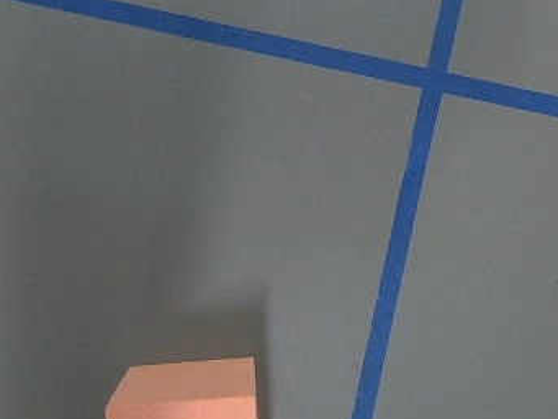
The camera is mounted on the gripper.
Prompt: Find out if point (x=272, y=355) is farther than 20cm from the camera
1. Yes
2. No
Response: 1

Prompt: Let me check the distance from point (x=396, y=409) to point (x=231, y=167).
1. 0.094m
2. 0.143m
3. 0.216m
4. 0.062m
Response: 2

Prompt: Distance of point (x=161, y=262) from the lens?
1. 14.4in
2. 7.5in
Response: 1

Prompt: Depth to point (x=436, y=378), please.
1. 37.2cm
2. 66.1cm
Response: 1

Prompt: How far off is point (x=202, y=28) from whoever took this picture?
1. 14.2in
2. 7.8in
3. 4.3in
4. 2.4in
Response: 1

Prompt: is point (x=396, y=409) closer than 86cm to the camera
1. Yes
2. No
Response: 1

